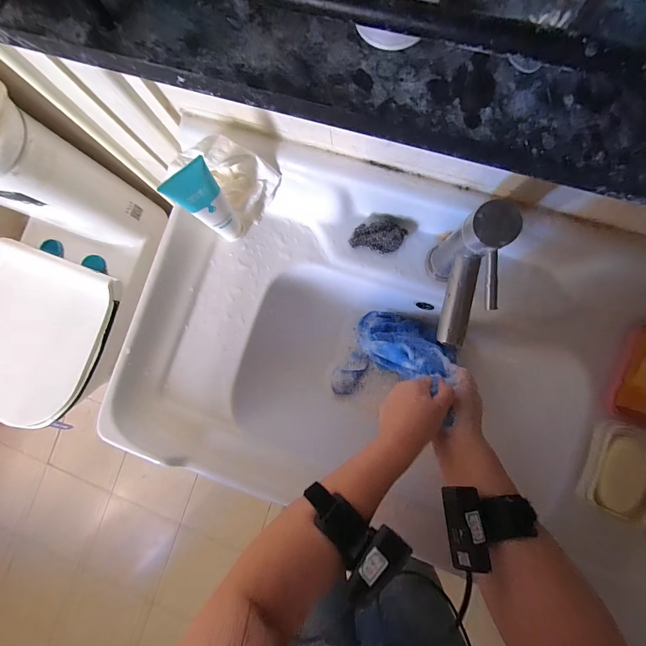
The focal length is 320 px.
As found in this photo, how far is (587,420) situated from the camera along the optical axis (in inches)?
16.94

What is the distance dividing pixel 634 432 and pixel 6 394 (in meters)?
1.356

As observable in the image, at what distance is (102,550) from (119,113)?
1.542 metres

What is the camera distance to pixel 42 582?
4.257 ft

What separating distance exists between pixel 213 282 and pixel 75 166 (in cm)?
41.0

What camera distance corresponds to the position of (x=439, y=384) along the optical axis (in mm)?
392

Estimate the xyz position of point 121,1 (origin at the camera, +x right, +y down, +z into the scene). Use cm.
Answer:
(-12.4, -19.8, 19.4)

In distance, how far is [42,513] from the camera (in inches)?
50.27

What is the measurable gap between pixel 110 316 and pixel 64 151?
0.394 meters

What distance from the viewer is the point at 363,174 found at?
1.352ft

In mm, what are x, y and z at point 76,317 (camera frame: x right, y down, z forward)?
(-735, -16, 941)

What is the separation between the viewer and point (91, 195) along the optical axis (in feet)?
2.181

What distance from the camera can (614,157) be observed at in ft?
0.523

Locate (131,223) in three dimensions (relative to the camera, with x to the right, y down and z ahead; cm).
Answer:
(-48.0, -25.0, 79.1)

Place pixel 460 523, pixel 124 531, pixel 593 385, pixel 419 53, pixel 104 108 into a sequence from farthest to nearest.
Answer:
1. pixel 124 531
2. pixel 104 108
3. pixel 593 385
4. pixel 460 523
5. pixel 419 53

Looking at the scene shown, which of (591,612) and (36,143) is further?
(36,143)

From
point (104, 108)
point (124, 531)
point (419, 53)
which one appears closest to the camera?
point (419, 53)

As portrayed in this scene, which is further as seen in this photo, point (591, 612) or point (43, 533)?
point (43, 533)

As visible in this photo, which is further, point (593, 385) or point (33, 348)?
point (33, 348)

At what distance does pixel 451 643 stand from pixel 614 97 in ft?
2.144

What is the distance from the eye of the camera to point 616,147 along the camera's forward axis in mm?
160

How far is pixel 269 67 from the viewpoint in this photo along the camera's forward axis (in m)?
0.182

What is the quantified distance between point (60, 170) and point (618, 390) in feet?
3.151
